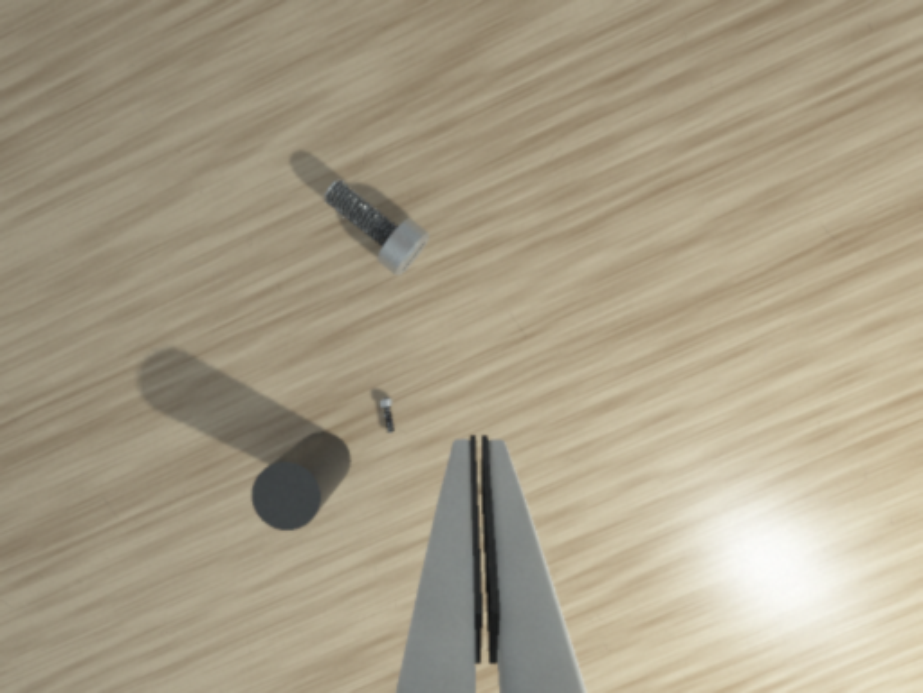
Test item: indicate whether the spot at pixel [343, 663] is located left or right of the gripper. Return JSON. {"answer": "left"}
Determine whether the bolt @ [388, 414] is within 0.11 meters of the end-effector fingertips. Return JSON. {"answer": false}
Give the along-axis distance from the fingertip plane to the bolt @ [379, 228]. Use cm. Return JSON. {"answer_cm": 21.5}
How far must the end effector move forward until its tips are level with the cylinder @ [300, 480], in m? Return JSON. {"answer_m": 0.125}
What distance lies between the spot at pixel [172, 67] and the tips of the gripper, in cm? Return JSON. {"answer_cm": 33.2}
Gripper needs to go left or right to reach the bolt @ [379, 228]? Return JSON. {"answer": "left"}
